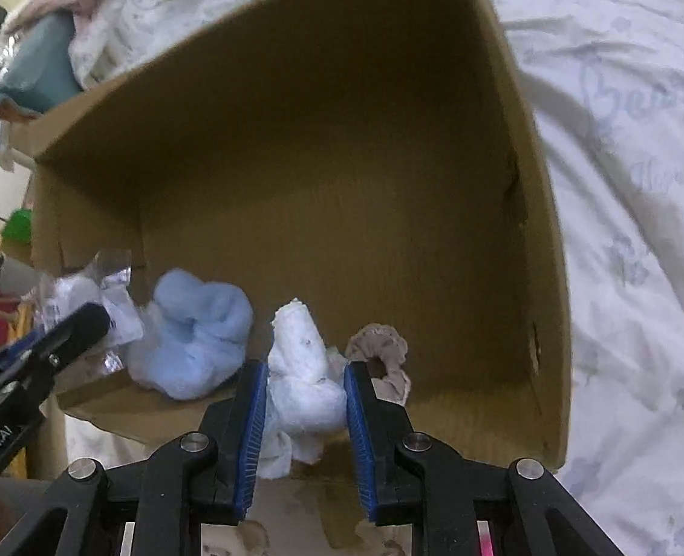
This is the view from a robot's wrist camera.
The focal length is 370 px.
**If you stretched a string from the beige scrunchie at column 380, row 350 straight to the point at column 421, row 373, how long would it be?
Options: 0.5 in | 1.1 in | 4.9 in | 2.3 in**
1.1 in

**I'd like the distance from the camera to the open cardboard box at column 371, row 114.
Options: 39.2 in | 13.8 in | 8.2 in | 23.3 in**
8.2 in

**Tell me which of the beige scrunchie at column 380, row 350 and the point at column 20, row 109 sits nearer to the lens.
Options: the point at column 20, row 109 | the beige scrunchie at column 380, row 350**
the beige scrunchie at column 380, row 350

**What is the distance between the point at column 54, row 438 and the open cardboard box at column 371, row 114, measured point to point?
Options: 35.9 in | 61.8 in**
61.8 in

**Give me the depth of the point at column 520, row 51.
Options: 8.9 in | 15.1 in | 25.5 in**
8.9 in

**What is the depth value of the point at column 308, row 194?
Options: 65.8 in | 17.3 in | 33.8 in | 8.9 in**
8.9 in

